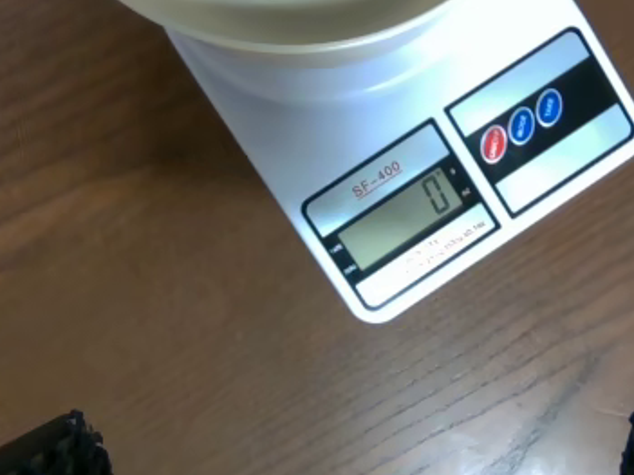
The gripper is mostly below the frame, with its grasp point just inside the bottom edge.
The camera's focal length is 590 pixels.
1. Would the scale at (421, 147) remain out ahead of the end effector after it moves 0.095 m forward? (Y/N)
Y
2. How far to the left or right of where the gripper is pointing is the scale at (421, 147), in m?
right: 0.023
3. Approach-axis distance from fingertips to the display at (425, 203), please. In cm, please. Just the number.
16.2
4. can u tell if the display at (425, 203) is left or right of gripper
right
